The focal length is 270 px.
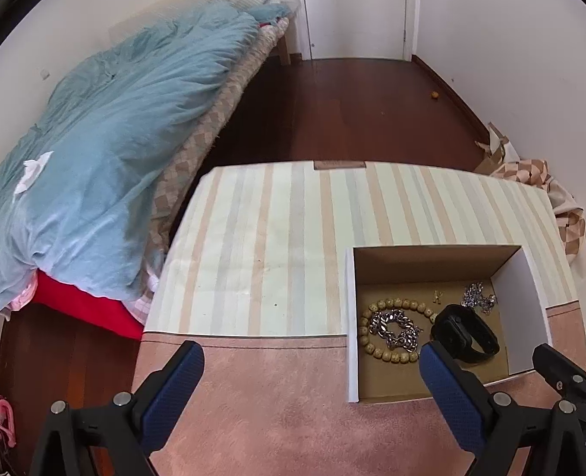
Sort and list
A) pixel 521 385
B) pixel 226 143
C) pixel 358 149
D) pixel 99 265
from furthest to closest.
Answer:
pixel 226 143 → pixel 358 149 → pixel 99 265 → pixel 521 385

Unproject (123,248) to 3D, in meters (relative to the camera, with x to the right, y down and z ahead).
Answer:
(-0.223, 0.008, 0.296)

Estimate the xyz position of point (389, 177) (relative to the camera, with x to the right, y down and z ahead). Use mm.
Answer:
(132, -87, 344)

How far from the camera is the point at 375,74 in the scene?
5.236 ft

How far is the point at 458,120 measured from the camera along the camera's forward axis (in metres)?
1.190

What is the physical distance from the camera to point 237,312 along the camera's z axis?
10.41 inches

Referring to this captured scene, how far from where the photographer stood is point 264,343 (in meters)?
0.242

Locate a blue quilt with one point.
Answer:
[92, 154]

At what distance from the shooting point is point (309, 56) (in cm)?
188.6

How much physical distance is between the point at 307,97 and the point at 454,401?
5.378ft

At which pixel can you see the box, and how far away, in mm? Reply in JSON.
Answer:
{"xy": [352, 318], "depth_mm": 174}

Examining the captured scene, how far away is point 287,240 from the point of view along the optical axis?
12.09 inches

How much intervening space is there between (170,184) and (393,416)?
47.5 centimetres

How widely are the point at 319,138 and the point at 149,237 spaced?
976 mm

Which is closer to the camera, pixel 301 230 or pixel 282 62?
pixel 301 230

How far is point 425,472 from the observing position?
14.3 cm

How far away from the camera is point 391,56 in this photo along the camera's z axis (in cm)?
178.6

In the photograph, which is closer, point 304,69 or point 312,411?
point 312,411

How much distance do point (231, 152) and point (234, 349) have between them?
43.44 inches
